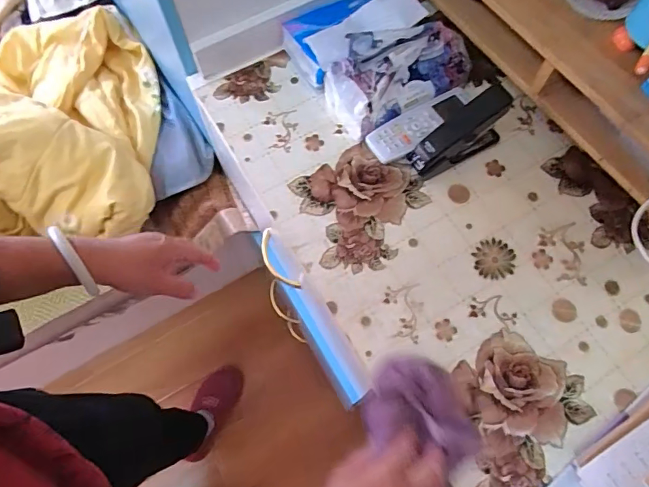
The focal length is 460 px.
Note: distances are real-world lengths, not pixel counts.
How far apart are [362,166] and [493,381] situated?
0.974 feet

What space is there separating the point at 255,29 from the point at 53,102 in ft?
1.303

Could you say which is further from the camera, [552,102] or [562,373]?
[552,102]

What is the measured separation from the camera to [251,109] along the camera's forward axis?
615 mm

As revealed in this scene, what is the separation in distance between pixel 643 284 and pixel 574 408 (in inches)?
6.66

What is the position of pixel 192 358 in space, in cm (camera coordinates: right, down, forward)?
(-34.5, 30.2, 120.0)

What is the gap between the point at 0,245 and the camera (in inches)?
14.98

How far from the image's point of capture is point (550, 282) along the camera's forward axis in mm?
527

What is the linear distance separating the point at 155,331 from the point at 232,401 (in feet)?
0.920

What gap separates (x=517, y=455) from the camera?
459 mm

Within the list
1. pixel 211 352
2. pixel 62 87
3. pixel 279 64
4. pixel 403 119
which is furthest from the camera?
pixel 211 352

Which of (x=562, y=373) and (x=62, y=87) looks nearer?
(x=562, y=373)

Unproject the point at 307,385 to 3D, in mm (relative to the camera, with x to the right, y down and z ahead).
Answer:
(-44, 358, 1153)

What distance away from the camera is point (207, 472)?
109.7 centimetres

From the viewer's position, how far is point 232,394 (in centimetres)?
117.5

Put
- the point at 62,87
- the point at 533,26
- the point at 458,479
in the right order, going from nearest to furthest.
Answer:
the point at 458,479
the point at 533,26
the point at 62,87

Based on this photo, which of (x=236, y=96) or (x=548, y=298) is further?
(x=236, y=96)

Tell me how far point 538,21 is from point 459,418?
0.434 meters

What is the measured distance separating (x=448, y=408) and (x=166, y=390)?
0.928 meters

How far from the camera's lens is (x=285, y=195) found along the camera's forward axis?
1.876 feet

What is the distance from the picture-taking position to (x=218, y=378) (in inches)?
46.67

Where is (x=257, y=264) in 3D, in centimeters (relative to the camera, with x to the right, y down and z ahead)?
(-17.7, 5.6, 121.3)

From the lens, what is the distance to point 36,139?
0.668 metres
